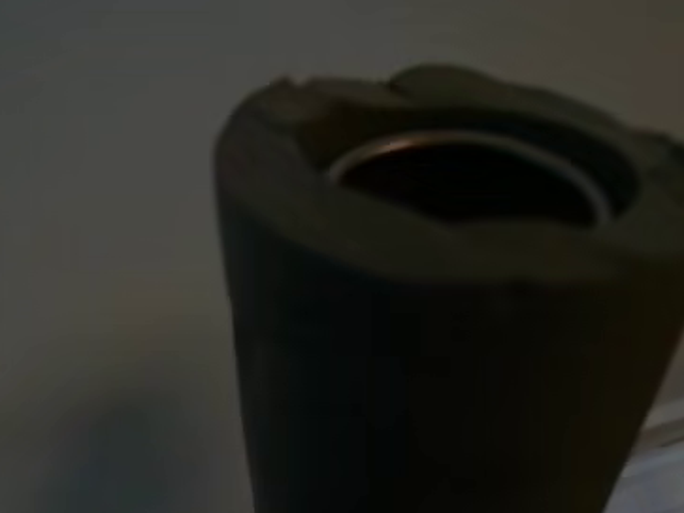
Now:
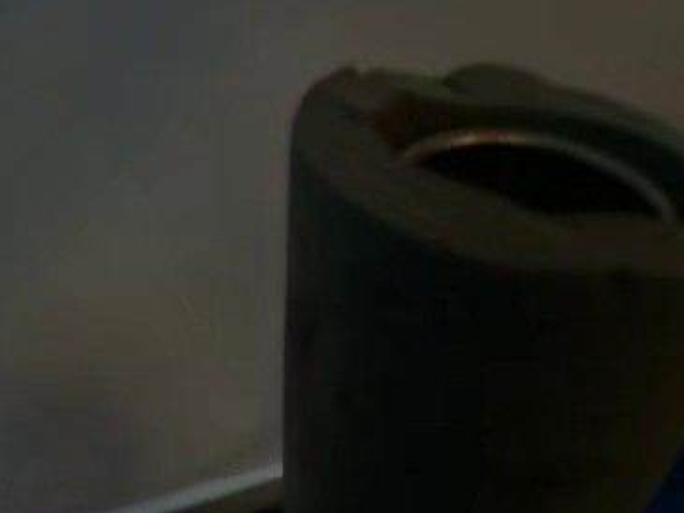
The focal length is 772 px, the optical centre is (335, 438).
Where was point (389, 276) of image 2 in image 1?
on the gripper
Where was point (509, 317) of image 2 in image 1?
on the gripper
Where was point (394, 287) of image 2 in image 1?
on the gripper
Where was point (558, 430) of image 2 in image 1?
on the gripper
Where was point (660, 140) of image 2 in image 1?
on the gripper
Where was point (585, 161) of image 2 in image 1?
on the gripper
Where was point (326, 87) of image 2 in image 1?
on the gripper
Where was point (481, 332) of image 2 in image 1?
on the gripper
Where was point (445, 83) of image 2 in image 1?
on the gripper
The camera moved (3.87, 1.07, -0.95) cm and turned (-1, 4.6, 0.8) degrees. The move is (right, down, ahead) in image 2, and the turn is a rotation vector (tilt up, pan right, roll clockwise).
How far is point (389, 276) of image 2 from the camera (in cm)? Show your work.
Same point in image 1: it moves with the camera, so can't triangulate
Estimated depth: about 4.9 cm
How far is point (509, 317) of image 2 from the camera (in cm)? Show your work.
Same point in image 1: it moves with the camera, so can't triangulate
Estimated depth: about 4.7 cm
